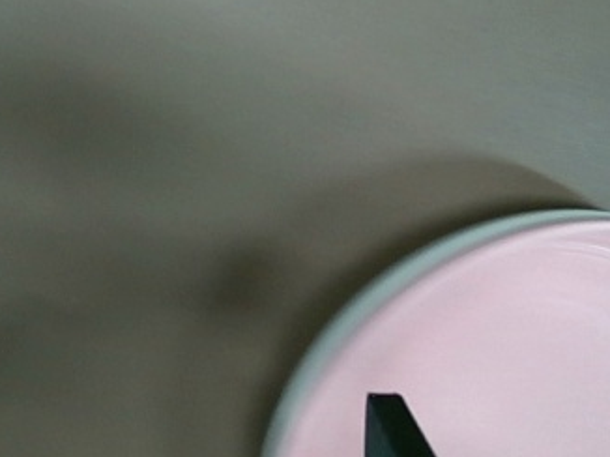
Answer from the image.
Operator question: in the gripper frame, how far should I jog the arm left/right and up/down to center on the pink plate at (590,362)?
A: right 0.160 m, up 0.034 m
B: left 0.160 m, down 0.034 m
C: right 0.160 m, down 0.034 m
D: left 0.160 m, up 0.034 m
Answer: C
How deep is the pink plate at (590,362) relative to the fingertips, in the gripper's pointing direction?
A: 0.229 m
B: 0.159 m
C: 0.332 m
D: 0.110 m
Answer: D
